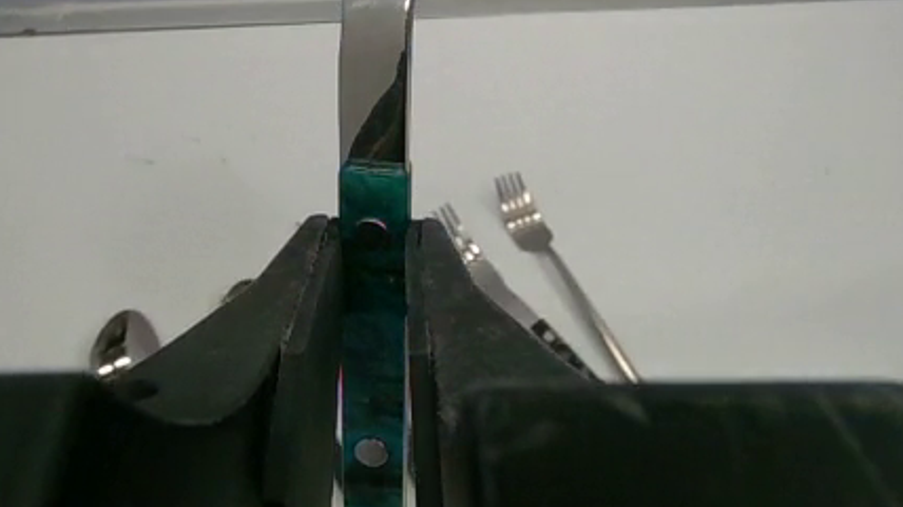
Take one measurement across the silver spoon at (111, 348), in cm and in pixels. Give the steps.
Real span ≈ 3.9 cm
Endpoints: (89, 364), (150, 323)
Apparent span = √((150 − 89)² + (364 − 323)²) = 73 px
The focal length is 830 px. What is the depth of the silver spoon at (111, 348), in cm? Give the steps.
Distance from the camera = focal length × real span / apparent span = 830 × 3.9 / 73 = 44.3 cm
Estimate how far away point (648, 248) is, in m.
0.577
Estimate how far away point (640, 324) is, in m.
0.538
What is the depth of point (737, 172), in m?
0.631
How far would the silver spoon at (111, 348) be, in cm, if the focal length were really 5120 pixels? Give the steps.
Distance from the camera = focal length × real span / apparent span = 5120 × 3.9 / 73 = 273.5 cm
